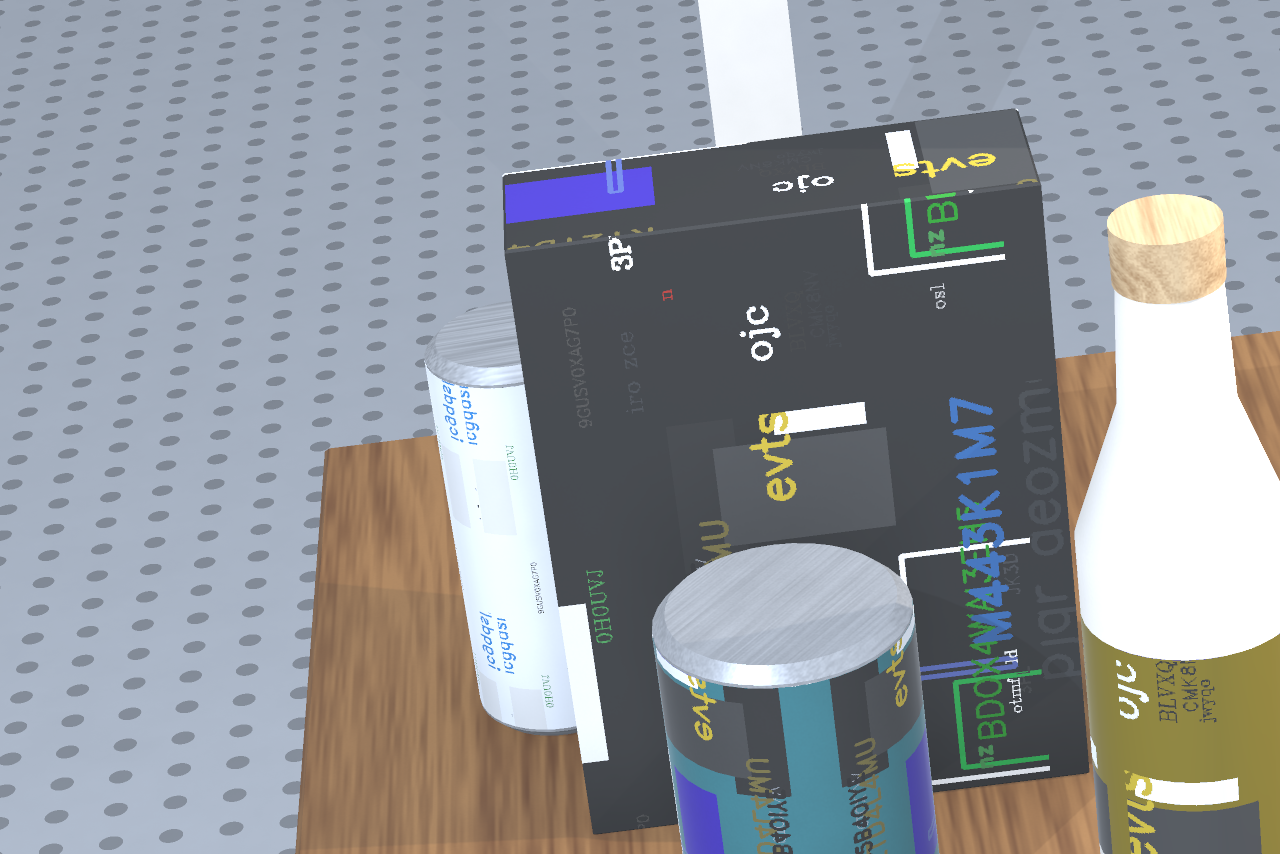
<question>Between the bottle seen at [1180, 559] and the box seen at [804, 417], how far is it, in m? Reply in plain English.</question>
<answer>The bottle seen at [1180, 559] lies at a distance from the box seen at [804, 417] of about 0.153 m.</answer>
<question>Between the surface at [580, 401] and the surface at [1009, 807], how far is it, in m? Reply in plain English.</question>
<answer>The surface at [580, 401] lies at a distance from the surface at [1009, 807] of about 0.188 m.</answer>
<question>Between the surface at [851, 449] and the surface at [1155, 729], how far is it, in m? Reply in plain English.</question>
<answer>The surface at [851, 449] lies at a distance from the surface at [1155, 729] of about 0.143 m.</answer>
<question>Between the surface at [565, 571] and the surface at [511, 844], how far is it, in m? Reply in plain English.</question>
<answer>The surface at [565, 571] lies at a distance from the surface at [511, 844] of about 0.099 m.</answer>
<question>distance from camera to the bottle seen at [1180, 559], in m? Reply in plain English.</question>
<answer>The estimated depth of the bottle seen at [1180, 559] from the camera is 1.064 m.</answer>
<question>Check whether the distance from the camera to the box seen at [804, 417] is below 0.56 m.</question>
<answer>no</answer>
